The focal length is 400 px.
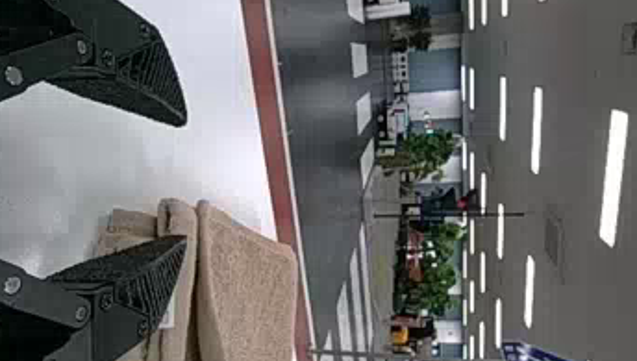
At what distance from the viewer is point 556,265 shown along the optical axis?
5185 millimetres

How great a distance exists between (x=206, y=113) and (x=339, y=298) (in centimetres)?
463.3

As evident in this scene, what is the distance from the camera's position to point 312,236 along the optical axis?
12.212ft

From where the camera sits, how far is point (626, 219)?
10.994ft

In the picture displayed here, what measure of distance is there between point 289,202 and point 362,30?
17.586ft

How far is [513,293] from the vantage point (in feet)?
24.631

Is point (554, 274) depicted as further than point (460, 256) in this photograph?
No

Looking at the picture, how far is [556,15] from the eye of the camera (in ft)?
15.881

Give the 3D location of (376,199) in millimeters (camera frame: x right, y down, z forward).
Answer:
(1065, 336, 7299)

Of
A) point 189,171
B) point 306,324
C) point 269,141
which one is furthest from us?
point 306,324

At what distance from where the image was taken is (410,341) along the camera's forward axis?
30.733ft

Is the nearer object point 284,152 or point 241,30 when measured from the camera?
point 241,30

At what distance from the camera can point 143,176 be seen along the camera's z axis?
24.0 centimetres

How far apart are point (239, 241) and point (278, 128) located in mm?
2725

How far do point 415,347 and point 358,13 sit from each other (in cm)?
756.9

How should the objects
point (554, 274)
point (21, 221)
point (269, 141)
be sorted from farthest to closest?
point (554, 274)
point (269, 141)
point (21, 221)

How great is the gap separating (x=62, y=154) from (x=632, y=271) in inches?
166.55

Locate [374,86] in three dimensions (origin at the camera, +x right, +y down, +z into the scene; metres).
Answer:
(1.253, -2.091, 8.845)

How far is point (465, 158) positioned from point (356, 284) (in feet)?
25.056

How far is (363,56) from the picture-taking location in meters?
7.497

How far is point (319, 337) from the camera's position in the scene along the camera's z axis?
3812 mm

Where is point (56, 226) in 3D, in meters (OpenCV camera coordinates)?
(-0.121, 0.021, 0.186)

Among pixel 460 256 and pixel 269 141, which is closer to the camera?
pixel 269 141
